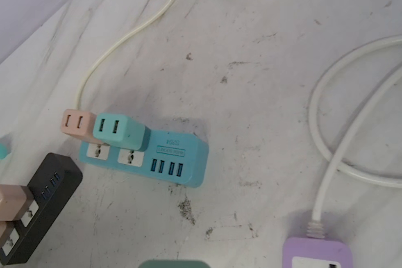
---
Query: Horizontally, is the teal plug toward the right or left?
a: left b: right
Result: a: left
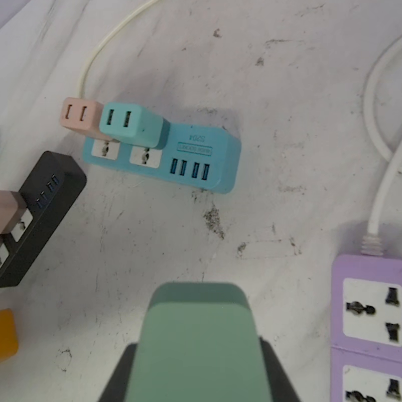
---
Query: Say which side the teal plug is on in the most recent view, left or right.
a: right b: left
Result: b: left
